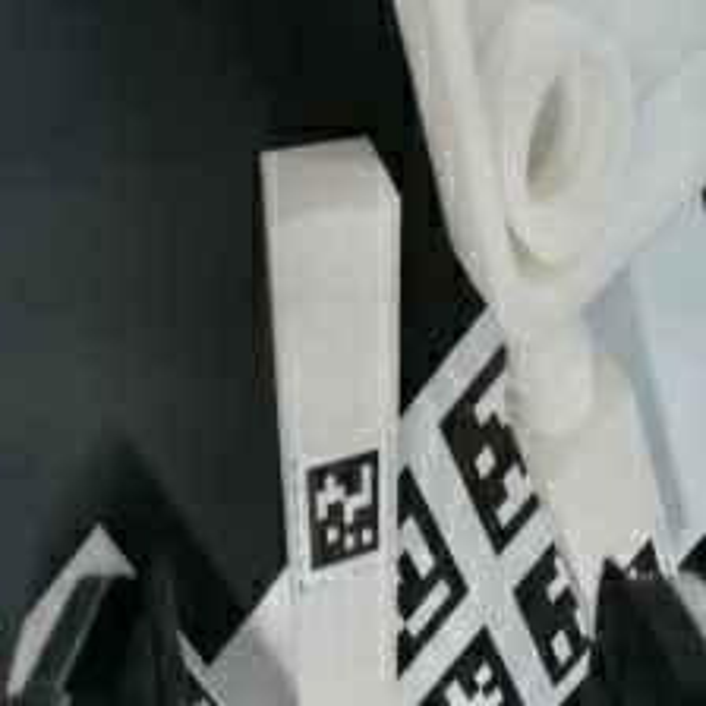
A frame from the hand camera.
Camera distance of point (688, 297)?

About 0.186 metres.

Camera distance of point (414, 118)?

About 0.144 metres.

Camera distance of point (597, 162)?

About 0.129 metres.

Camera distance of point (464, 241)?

About 0.135 metres.

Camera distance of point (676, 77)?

About 0.154 metres.

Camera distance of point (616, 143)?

About 0.124 metres.

